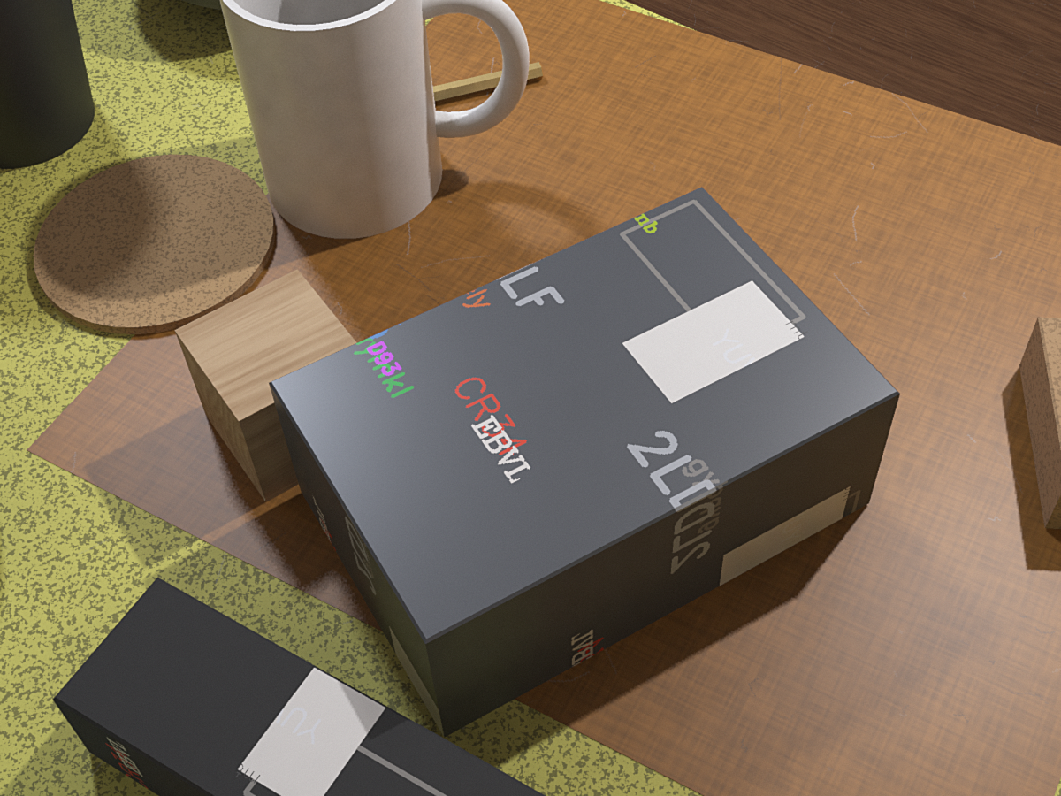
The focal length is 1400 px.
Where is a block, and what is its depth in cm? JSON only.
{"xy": [254, 359], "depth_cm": 44.5}
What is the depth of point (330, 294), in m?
0.521
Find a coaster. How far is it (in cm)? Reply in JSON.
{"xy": [154, 244], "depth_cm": 53.5}
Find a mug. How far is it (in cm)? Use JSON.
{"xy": [357, 104], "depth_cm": 48.9}
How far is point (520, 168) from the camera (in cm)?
55.9
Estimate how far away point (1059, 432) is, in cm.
43.9
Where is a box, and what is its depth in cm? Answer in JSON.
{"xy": [581, 449], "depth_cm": 40.1}
